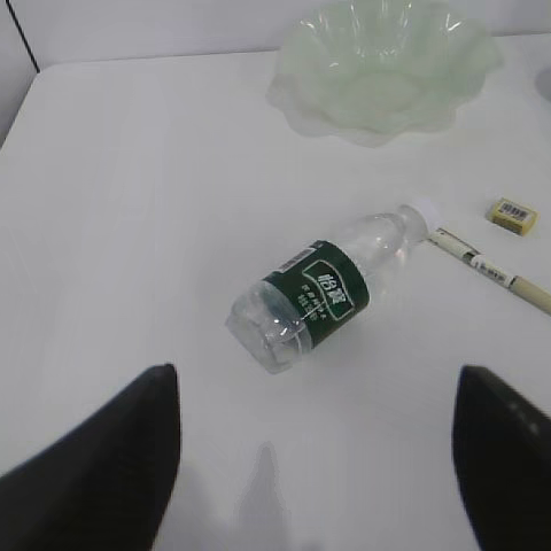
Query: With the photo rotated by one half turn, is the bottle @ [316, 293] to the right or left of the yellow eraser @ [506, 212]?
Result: right
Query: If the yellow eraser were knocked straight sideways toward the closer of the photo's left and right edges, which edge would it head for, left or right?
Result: right
